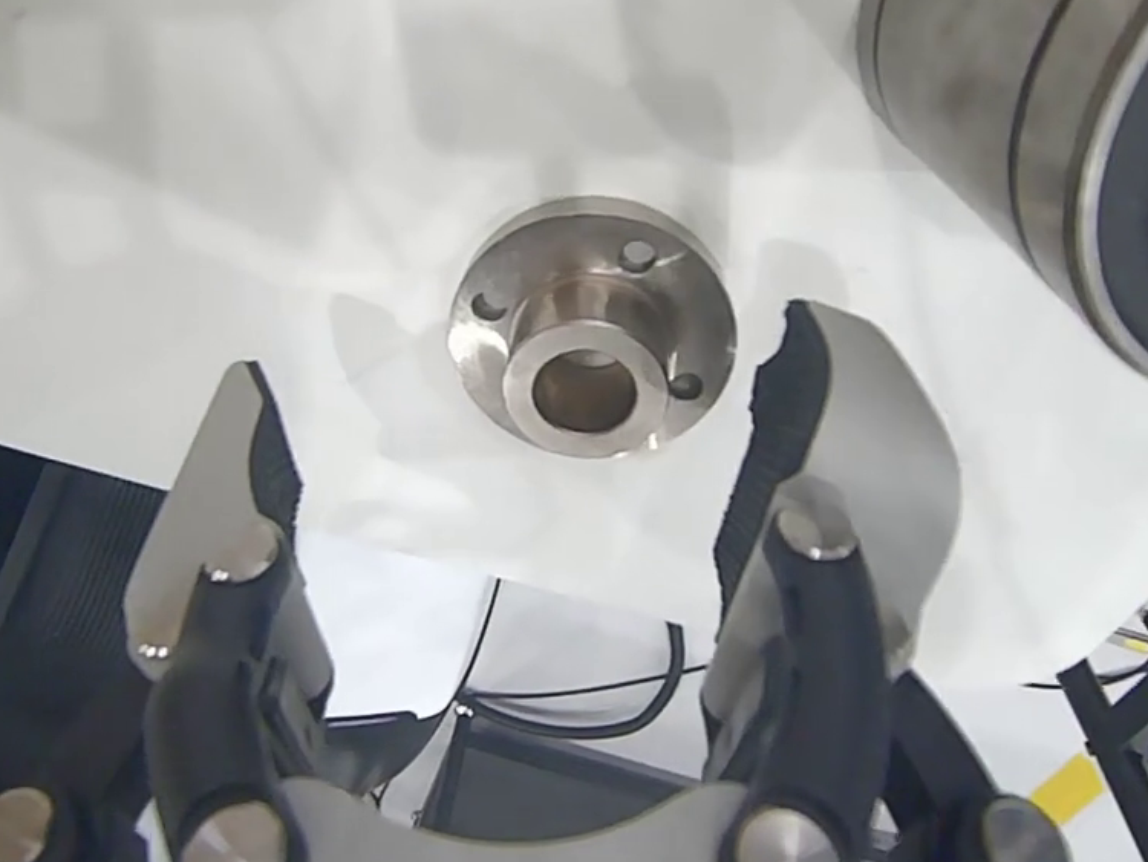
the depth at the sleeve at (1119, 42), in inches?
2.0 inches.
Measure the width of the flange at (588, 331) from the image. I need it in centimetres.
5.4 centimetres.
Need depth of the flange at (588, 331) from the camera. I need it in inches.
4.9 inches.
